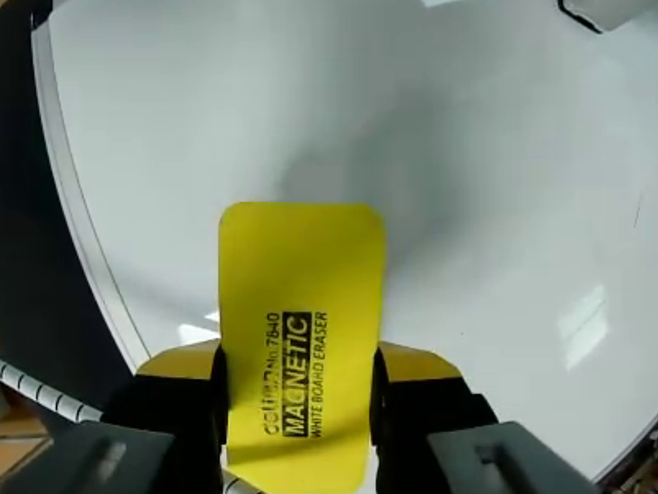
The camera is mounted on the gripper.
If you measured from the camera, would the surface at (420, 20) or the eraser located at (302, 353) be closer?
The eraser located at (302, 353) is the nearer one.
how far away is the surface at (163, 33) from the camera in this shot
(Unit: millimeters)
It's about 148mm away.
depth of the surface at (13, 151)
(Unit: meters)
I'd estimate 0.149m.
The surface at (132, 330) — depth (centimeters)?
The surface at (132, 330) sits about 16.5cm away.
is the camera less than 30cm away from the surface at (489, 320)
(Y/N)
Y
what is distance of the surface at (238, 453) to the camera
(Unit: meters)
Roughly 0.095m.
